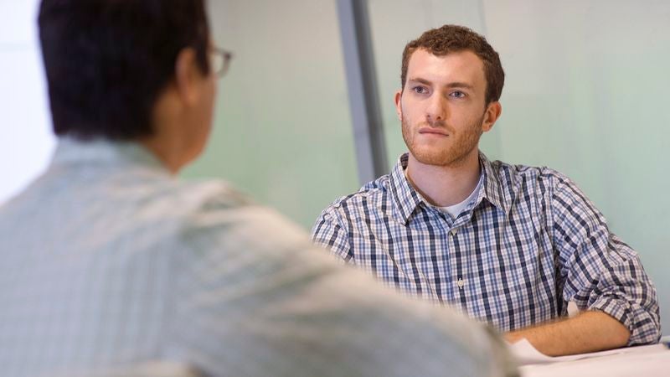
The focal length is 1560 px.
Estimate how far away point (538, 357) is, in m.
1.955
